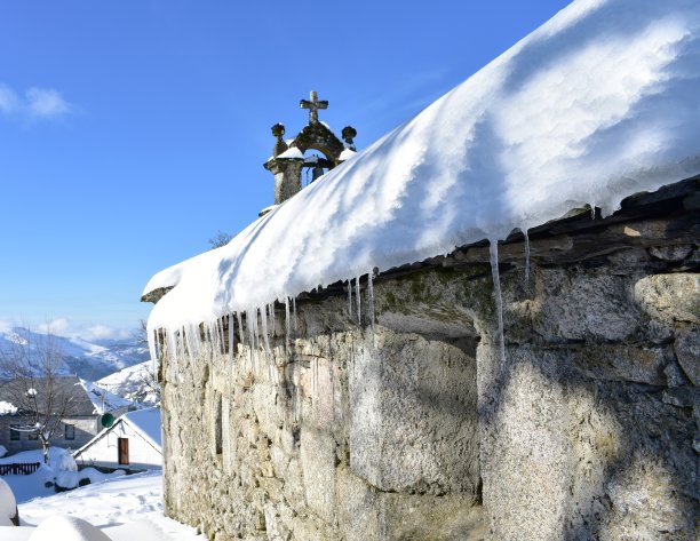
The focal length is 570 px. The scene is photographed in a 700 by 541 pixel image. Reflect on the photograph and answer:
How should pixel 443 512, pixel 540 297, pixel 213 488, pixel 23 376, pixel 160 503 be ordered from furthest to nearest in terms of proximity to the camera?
1. pixel 23 376
2. pixel 160 503
3. pixel 213 488
4. pixel 443 512
5. pixel 540 297

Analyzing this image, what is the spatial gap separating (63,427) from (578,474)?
32771mm

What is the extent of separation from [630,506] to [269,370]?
69.7 inches

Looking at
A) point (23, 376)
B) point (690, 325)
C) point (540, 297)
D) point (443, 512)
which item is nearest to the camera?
point (690, 325)

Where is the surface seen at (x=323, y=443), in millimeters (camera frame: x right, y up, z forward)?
(-93, -599, 1984)

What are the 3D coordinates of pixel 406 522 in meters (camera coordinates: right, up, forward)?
(0.15, -0.68, 1.54)

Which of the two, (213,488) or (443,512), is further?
(213,488)

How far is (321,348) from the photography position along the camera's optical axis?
2.02m

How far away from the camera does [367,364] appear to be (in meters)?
1.68

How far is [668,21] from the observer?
0.85 metres

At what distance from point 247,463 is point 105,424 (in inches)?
818

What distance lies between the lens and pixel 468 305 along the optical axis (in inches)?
51.1

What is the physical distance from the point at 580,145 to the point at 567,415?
0.51m

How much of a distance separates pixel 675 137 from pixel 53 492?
20.3 m

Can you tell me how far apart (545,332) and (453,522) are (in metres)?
0.69

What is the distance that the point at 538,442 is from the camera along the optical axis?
1116 mm

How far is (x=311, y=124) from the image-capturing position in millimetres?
8766

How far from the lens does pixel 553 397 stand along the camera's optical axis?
3.56 feet

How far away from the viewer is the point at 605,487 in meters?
0.99

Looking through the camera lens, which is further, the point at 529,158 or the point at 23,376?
the point at 23,376

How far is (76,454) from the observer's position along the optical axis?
2366cm

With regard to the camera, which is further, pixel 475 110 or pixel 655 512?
pixel 475 110

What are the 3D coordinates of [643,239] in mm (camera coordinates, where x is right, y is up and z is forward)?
(465, 49, 906)
